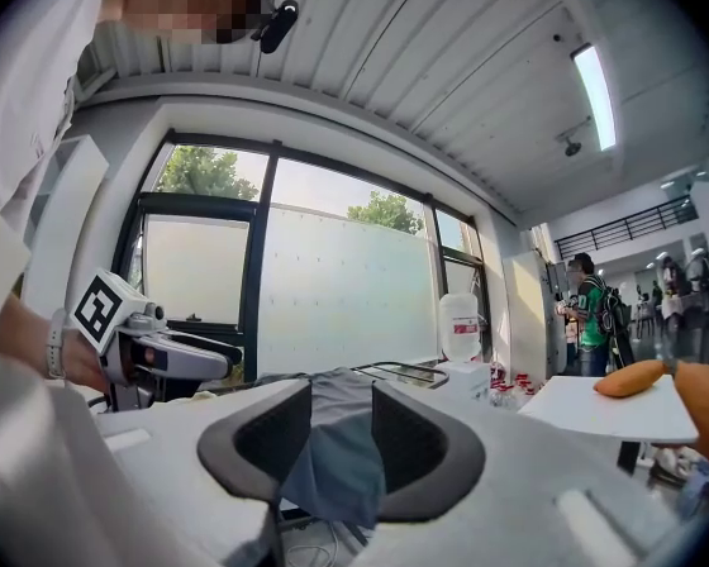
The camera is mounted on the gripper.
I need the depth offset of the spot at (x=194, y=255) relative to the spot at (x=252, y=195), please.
-0.19 m
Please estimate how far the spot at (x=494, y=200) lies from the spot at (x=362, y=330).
2.52 m
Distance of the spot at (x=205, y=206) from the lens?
0.98 m
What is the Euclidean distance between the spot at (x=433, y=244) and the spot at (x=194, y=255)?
2.11 m
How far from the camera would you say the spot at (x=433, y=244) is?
1.92 m
